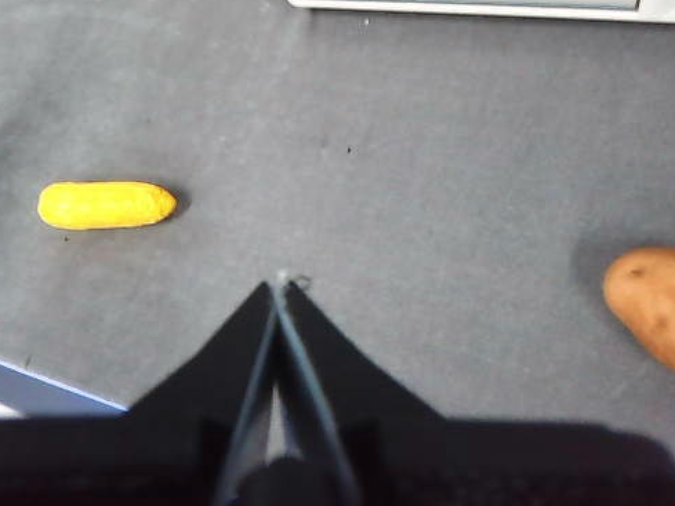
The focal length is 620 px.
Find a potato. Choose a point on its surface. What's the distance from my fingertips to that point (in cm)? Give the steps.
Where the fingertips would meet: pixel (279, 296), depth: about 13.4 cm
Potato: pixel (657, 287), depth: about 36.1 cm
Ahead = object depth - fingertip depth = 36.1 - 13.4 = 22.7 cm
Right of the fingertips: about 21.8 cm
Down from the fingertips: about 3.9 cm
Total distance = sqrt(ahead^2 + right^2 + down^2) = sqrt(22.7^2 + 21.8^2 + 3.9^2) = 31.7 cm
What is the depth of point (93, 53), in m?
0.69
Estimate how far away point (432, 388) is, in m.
0.42
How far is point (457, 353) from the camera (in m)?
0.43
